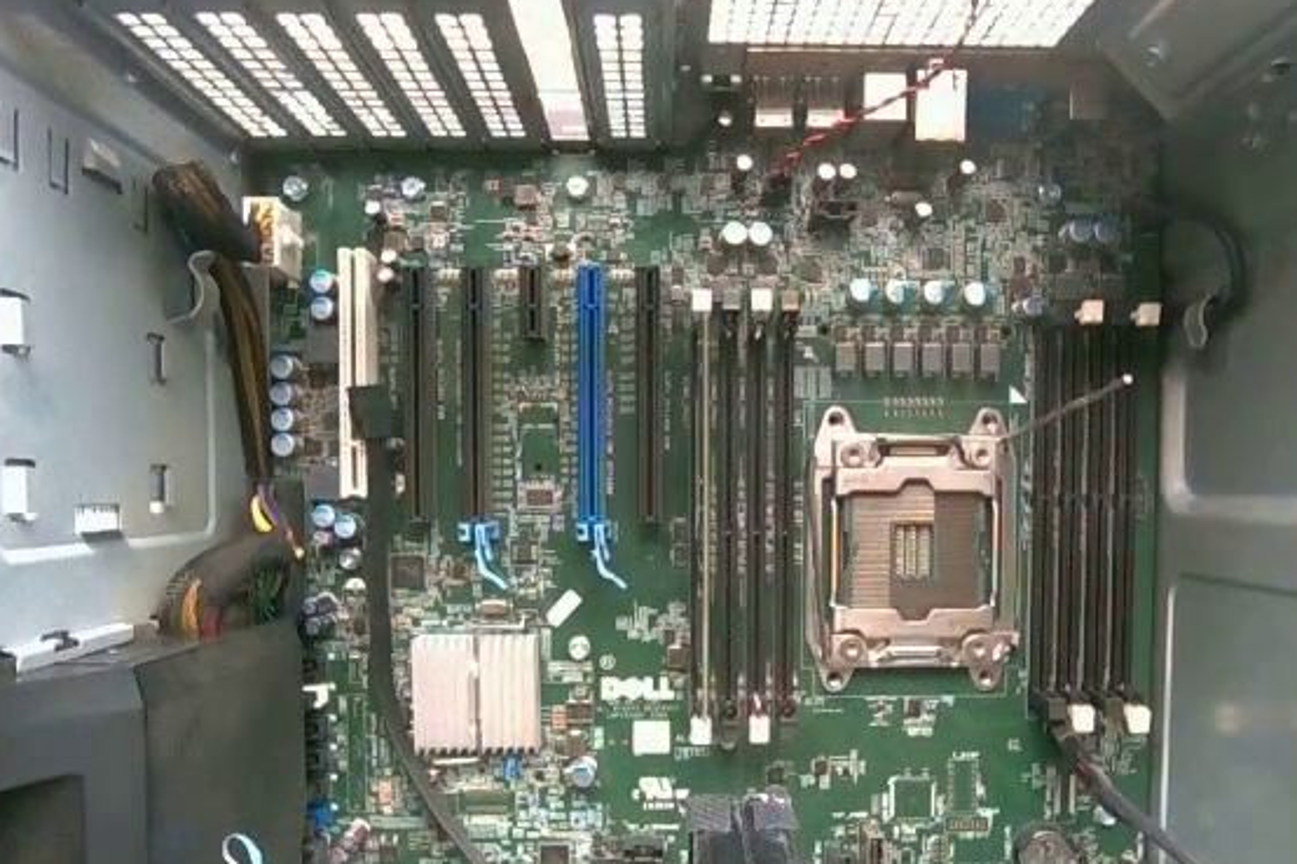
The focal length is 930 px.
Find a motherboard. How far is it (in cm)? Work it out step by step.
Pixel: (771, 530)
Edge pixels: (310, 514), (1153, 507)
Size in pixels = √((1153 − 310)² + (514 − 507)²) = 843 px
Real size ≈ 30.5 cm
Distance = focal length × real size / size in pixels = 930 × 30.5 / 843 = 33.6 cm
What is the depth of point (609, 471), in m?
0.332
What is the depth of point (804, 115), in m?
0.318
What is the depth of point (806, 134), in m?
0.322
